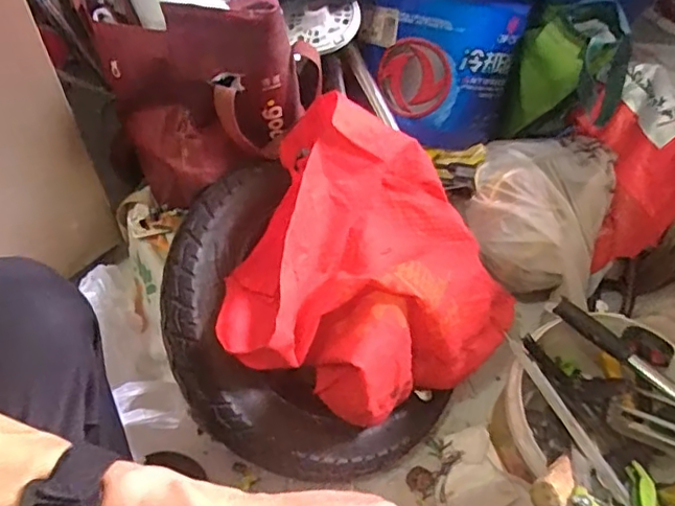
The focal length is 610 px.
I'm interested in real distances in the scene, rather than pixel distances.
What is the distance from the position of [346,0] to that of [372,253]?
0.351 meters

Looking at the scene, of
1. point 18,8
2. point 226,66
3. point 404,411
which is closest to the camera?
point 18,8

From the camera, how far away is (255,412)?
63.4cm

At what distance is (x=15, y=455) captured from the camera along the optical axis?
0.296m

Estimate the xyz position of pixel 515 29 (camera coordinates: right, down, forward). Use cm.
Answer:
(24.5, -30.6, 83.5)

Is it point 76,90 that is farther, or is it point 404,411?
point 76,90

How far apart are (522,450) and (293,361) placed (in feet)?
0.887

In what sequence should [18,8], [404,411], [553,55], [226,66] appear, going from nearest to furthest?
[18,8]
[226,66]
[404,411]
[553,55]

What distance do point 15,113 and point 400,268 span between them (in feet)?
1.432

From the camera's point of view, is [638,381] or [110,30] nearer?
[110,30]

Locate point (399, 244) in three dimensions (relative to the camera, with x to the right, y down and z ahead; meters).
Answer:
(0.071, -0.010, 0.696)

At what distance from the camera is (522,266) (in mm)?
797

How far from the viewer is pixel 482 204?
2.691 ft

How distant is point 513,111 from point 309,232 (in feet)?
1.400

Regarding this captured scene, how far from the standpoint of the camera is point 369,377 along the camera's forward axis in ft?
1.903

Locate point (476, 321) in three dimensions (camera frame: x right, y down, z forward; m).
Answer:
(0.156, 0.077, 0.680)

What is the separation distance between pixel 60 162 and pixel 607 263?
73.4cm

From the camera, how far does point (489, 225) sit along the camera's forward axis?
31.84 inches

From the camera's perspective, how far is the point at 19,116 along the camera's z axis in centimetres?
64.5

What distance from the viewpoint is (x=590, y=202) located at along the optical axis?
0.832m

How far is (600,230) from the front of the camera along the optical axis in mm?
871

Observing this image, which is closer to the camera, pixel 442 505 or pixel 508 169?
pixel 442 505

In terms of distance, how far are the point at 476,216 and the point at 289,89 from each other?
1.012 feet
